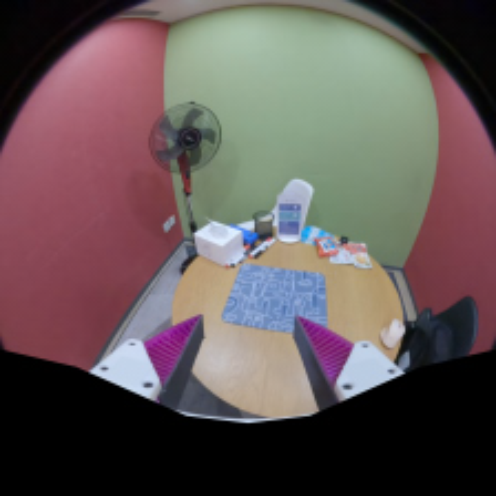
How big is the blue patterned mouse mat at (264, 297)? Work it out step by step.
Real size ≈ 29.7 cm
Edge pixels: (231, 293), (326, 306)
Apparent size = √((326 − 231)² + (306 − 293)²) = 96 px
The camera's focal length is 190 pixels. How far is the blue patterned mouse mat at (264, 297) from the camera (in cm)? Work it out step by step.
Distance from the camera = focal length × real size ÷ apparent size = 190 × 29.7 ÷ 96 = 58.8 cm
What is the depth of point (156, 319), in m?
1.28
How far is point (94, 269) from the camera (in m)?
0.93
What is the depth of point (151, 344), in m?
0.10
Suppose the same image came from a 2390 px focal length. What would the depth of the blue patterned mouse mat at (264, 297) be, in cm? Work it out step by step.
Distance from the camera = focal length × real size ÷ apparent size = 2390 × 29.7 ÷ 96 = 739.4 cm
